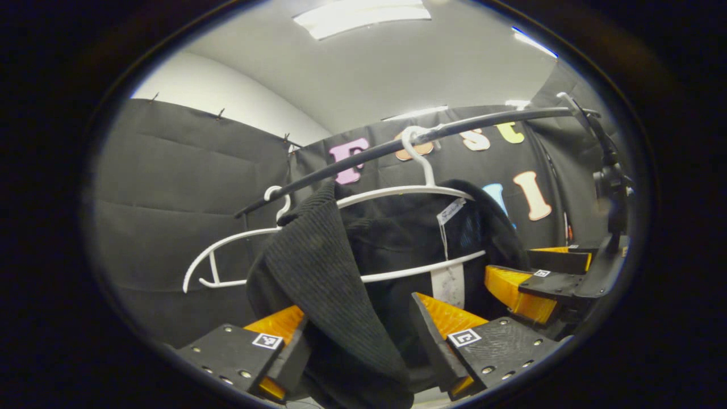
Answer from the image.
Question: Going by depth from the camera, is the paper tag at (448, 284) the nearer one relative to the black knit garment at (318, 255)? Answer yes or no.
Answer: No.

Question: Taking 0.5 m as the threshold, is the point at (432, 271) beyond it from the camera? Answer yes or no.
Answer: No.

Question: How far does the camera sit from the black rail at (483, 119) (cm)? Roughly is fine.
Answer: 18 cm.

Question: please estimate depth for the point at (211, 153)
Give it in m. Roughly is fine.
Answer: 0.72 m.

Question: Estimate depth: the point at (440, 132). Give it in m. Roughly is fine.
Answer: 0.21 m.

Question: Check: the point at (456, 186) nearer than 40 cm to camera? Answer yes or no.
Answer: Yes.

